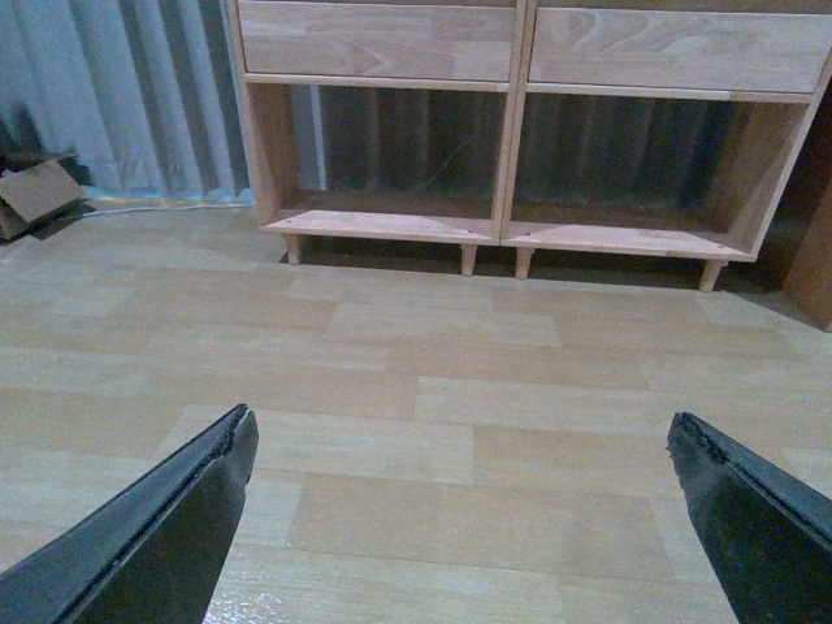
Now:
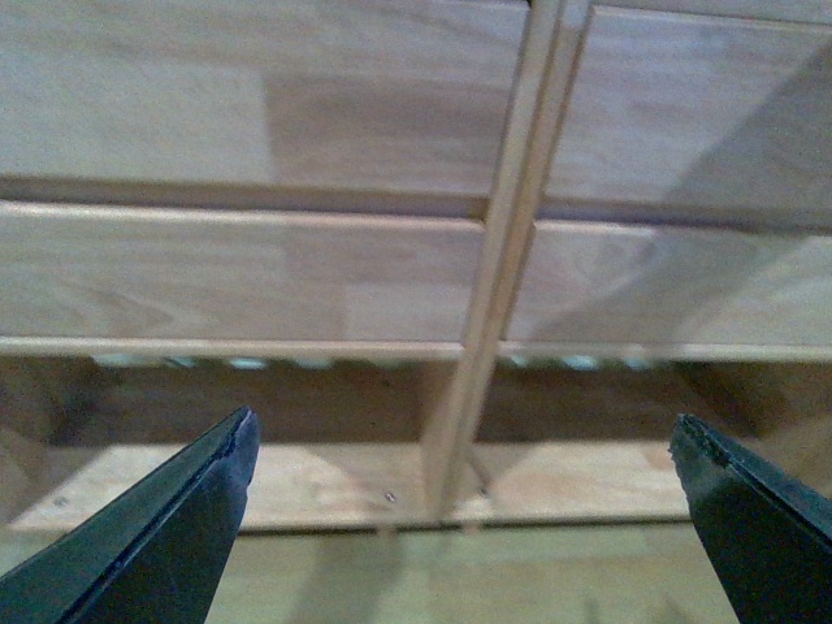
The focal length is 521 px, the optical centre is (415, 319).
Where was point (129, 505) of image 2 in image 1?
on the gripper
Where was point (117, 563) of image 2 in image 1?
on the gripper
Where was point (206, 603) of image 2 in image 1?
on the gripper
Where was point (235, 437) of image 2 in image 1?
on the gripper
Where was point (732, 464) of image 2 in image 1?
on the gripper
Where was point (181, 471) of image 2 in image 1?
on the gripper
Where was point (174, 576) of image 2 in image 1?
on the gripper
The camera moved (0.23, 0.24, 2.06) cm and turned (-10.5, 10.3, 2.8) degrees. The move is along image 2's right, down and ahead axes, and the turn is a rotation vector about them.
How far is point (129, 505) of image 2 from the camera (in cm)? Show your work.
Same point in image 1: it moves with the camera, so can't triangulate
Depth by eye ≈ 7.2 cm
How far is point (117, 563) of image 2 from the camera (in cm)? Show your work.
Same point in image 1: it moves with the camera, so can't triangulate
Depth by eye ≈ 6.2 cm
